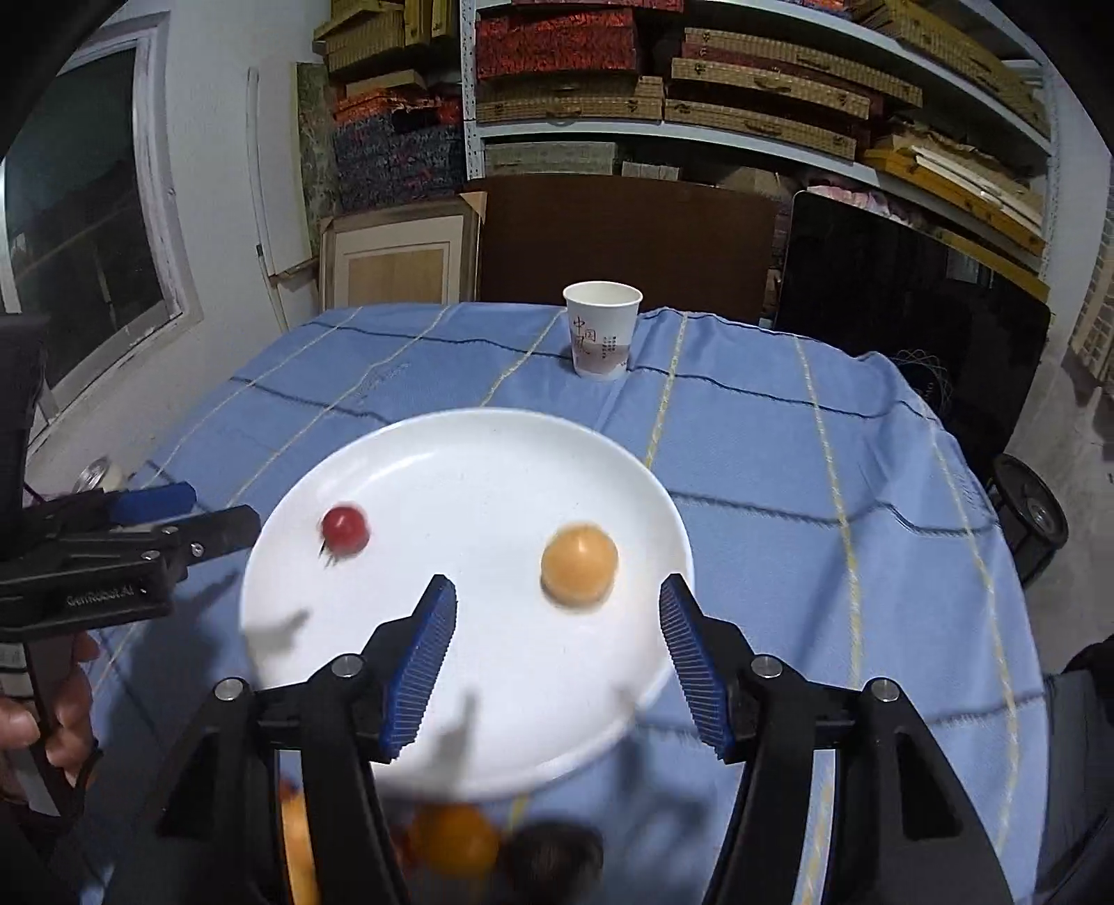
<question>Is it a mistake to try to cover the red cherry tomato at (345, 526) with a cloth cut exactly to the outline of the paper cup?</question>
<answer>no</answer>
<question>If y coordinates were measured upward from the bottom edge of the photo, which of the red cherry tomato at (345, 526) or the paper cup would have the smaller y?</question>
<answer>the red cherry tomato</answer>
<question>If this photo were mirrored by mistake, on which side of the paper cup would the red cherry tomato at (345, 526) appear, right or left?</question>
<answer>right</answer>
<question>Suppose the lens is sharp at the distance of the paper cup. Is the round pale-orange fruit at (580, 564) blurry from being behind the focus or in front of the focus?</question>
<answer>in front of the focus</answer>
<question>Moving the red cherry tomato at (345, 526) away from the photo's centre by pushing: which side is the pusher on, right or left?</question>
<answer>right</answer>
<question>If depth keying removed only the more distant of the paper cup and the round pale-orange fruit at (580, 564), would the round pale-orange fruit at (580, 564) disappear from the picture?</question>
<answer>no</answer>
